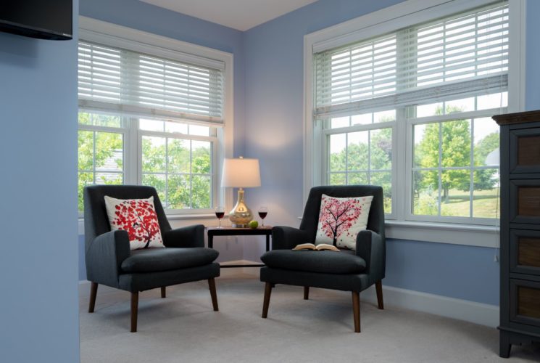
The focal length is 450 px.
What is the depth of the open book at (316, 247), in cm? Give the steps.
Opposite edges: (292, 248), (338, 249)
True size ≈ 33.4 cm
Size in the image = √((338 - 292)² + (249 - 248)²) = 46 px
Distance from the camera = focal length × true size / size in the image = 450 × 33.4 / 46 = 326.7 cm
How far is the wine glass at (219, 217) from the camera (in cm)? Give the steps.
Opposite edges: (216, 207), (221, 227)
True size ≈ 18.8 cm
Size in the image = √((221 - 216)² + (227 - 207)²) = 21 px
Distance from the camera = focal length × true size / size in the image = 450 × 18.8 / 21 = 402.9 cm
